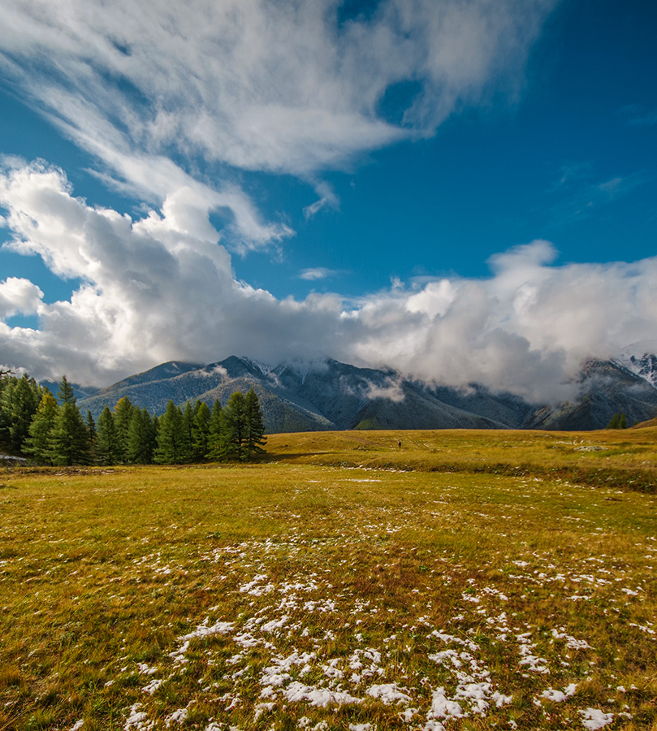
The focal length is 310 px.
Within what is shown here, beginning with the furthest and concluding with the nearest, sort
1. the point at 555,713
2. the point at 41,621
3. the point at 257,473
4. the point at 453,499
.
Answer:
the point at 257,473 → the point at 453,499 → the point at 41,621 → the point at 555,713

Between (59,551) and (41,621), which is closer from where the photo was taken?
(41,621)

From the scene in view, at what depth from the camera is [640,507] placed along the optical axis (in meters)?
23.8

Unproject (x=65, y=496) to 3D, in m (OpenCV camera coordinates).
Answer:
(-23.58, 11.75, 27.66)

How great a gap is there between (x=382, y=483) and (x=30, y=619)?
3170cm

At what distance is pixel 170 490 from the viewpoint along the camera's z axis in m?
31.4

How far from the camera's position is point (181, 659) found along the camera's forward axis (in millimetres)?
8500

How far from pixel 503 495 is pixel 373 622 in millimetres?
24338

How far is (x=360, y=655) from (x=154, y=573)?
32.2ft

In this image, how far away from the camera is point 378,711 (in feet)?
23.0

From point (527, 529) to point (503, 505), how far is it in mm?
6617

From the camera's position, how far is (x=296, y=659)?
8.53 metres

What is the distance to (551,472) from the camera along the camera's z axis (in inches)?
1473

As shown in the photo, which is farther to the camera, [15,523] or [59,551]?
[15,523]

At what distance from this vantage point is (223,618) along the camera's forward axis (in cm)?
1043

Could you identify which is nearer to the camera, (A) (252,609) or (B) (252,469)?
(A) (252,609)

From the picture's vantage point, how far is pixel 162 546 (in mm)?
16625

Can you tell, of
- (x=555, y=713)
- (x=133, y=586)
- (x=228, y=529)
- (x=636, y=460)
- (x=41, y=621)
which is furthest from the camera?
(x=636, y=460)

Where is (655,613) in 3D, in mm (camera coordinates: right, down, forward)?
(11332, 8590, 10688)

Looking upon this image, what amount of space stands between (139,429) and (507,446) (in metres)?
89.6

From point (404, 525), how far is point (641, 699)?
1352cm

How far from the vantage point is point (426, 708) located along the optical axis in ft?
23.4

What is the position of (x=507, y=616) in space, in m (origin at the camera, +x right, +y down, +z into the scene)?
(6.20, 8.65, 10.66)
